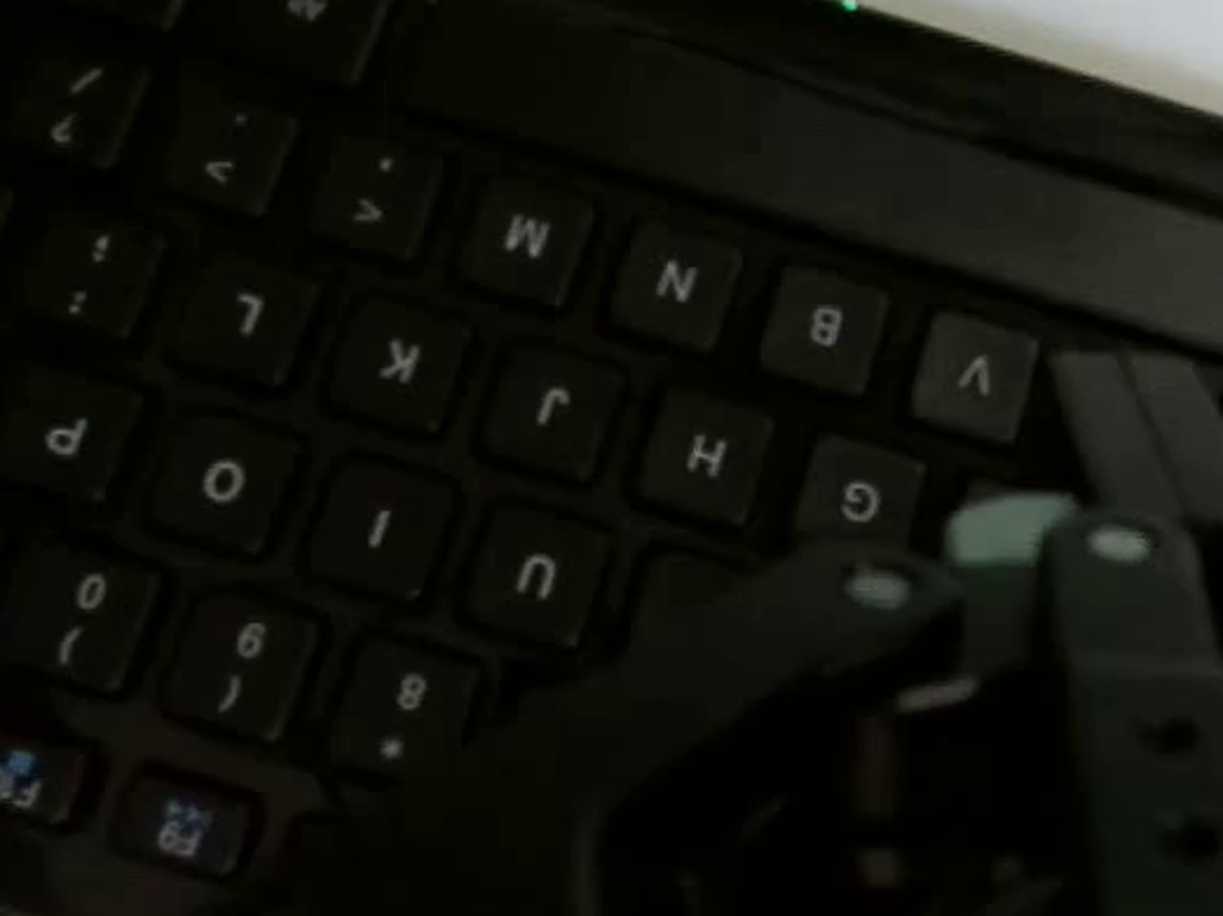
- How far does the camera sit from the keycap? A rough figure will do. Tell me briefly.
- Looks like 20 centimetres.
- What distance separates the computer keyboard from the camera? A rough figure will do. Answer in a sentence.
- The depth is 20 centimetres.
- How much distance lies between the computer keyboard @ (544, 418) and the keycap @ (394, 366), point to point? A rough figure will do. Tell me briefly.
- Close to 2 centimetres.
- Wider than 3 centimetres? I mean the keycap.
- No
